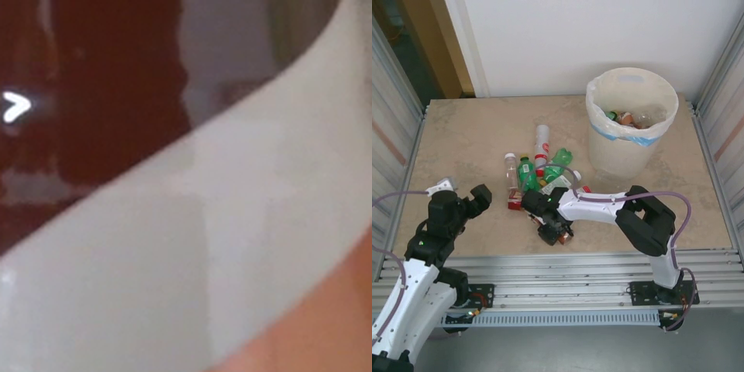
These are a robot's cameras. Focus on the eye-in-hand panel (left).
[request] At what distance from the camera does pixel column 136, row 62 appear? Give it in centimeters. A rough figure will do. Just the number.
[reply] 5
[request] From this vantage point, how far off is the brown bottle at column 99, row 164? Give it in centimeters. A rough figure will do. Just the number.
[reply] 5
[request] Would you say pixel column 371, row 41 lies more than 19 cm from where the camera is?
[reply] no
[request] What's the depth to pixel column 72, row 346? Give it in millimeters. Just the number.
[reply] 51
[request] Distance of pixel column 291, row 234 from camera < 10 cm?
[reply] yes
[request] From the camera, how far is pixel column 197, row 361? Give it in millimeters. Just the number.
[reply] 52
